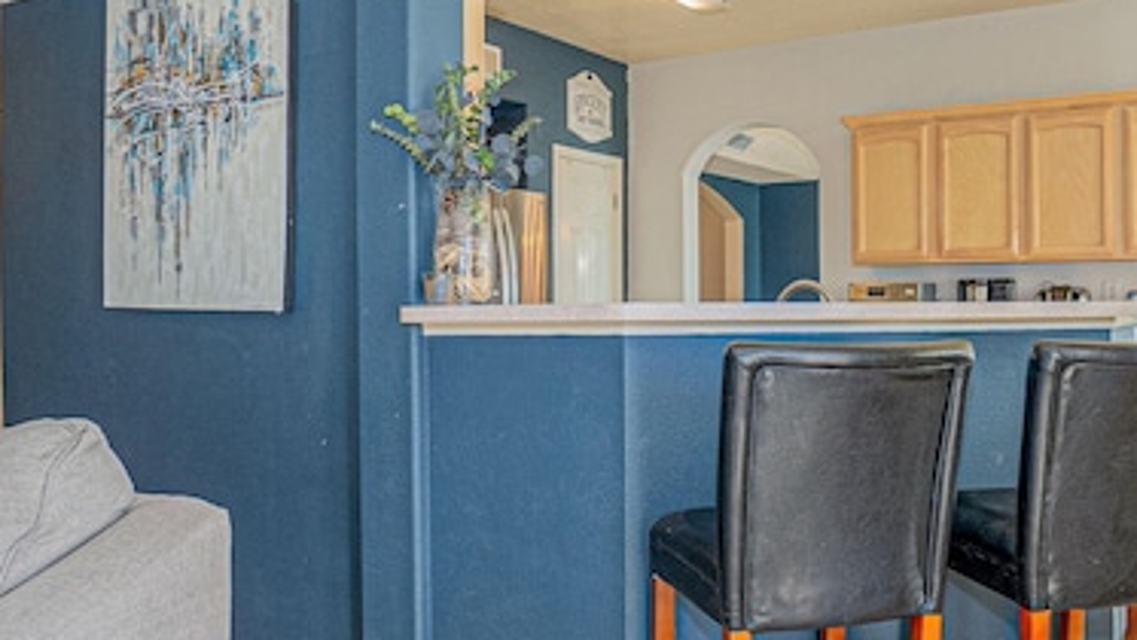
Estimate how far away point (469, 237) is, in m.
2.438
